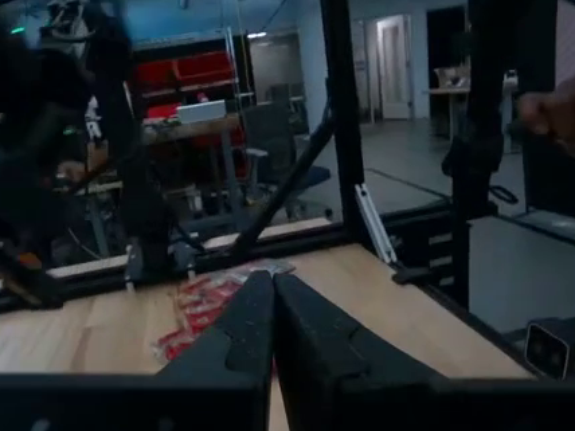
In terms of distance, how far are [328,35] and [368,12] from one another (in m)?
5.056

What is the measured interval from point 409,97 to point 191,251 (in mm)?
5091

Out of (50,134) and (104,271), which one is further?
(104,271)

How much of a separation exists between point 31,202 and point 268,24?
5.228 meters

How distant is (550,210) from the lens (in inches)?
126.31

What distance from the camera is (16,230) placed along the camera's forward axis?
0.256m

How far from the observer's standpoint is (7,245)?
11.08 inches

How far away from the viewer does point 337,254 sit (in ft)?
2.614

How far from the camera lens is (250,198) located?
347.7 cm

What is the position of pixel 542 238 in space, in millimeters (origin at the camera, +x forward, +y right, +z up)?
(2985, 1625, -148)

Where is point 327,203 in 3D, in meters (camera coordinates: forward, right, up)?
(3.506, 0.300, 0.095)

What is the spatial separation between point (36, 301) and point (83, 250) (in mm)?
3117

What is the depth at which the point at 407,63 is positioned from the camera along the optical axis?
534.7 cm

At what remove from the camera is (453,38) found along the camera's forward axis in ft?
17.454

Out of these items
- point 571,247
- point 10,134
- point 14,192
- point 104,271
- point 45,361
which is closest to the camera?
point 14,192

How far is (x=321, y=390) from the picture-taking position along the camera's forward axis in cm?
6.9

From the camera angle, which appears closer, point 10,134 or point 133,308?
point 10,134

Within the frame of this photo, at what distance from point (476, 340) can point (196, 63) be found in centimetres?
367.6

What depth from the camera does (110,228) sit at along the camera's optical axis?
123.74 inches

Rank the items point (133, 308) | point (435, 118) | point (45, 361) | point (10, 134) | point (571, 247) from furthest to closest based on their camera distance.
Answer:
point (435, 118)
point (571, 247)
point (133, 308)
point (45, 361)
point (10, 134)

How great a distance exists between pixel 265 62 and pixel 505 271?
135.90 inches

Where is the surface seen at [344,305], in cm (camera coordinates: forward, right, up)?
(61.1, 7.6, -12.4)

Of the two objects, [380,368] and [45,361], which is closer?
[380,368]
